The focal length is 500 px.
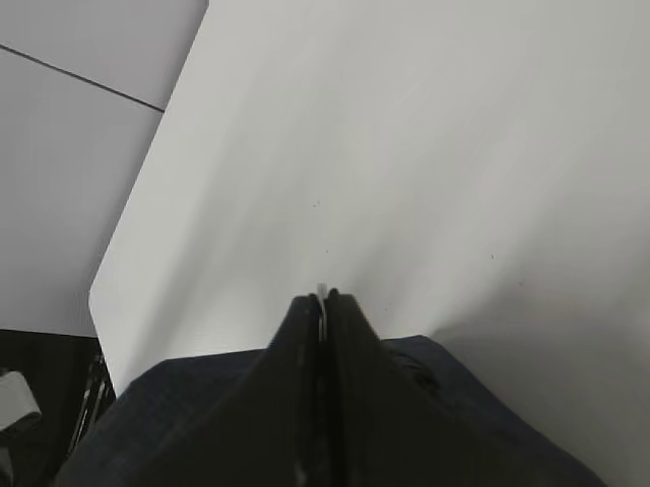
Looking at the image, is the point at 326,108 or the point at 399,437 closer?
the point at 399,437

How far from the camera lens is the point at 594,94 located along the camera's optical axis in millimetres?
264

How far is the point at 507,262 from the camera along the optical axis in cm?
27.7

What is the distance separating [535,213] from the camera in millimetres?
271

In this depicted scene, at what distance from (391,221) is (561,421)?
0.16 m

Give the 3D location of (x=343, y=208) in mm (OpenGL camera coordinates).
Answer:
(13, 13, -389)

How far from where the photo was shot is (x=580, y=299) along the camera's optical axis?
244 millimetres

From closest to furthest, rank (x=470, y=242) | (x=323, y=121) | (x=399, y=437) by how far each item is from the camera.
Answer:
(x=399, y=437) → (x=470, y=242) → (x=323, y=121)

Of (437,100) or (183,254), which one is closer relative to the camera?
(437,100)

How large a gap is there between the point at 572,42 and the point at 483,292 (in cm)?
14.9

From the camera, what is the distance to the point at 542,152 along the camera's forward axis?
0.28m

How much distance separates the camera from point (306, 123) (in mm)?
460

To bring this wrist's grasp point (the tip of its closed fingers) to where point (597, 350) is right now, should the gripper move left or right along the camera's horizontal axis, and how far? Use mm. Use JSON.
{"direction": "right", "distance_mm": 126}

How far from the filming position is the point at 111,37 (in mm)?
687

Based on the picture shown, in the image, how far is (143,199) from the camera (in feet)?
2.39

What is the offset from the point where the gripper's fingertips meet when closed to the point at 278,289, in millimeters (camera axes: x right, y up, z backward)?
(-40, -30, -306)

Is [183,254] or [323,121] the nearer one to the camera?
[323,121]

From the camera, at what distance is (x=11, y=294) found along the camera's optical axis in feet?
2.56

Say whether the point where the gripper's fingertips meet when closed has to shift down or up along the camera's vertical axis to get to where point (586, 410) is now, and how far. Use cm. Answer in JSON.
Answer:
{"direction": "down", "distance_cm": 5.9}

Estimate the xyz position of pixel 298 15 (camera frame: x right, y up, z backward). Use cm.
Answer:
(-3.1, 22.0, -52.5)

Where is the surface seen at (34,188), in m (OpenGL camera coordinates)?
(-0.422, 0.053, -0.723)

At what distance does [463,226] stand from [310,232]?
14.7cm

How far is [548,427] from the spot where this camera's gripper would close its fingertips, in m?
0.17

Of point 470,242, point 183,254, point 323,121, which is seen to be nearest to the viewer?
point 470,242

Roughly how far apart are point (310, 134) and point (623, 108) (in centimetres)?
25.8

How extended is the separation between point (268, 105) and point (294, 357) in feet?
1.51

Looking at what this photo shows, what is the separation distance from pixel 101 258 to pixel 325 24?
565mm
